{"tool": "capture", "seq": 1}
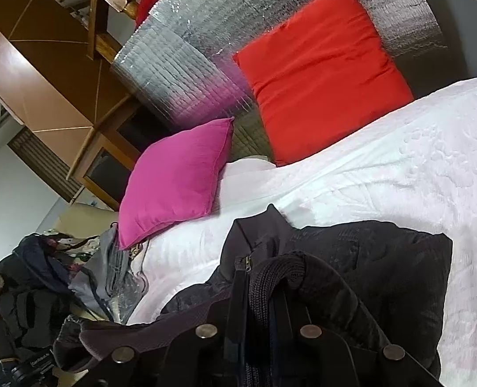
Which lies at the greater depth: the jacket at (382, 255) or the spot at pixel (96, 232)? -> the spot at pixel (96, 232)
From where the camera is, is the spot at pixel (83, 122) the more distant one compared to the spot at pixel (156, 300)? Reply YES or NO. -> YES
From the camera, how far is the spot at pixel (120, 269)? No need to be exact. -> 0.78 m
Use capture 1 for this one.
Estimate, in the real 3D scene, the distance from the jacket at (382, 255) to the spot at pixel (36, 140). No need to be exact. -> 4.76 m
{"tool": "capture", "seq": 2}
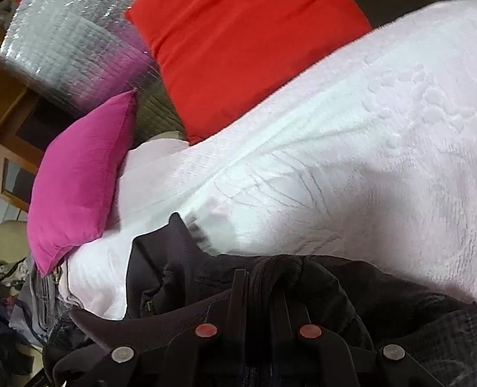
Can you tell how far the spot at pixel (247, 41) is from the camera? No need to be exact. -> 0.39 m
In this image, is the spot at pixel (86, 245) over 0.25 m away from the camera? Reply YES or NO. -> YES
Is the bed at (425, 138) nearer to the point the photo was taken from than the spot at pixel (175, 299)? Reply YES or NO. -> YES
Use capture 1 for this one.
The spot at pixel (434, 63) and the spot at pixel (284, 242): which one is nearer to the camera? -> the spot at pixel (284, 242)
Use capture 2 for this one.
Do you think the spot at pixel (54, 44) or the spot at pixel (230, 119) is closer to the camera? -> the spot at pixel (230, 119)
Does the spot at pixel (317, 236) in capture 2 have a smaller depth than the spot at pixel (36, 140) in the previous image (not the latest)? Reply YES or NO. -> YES
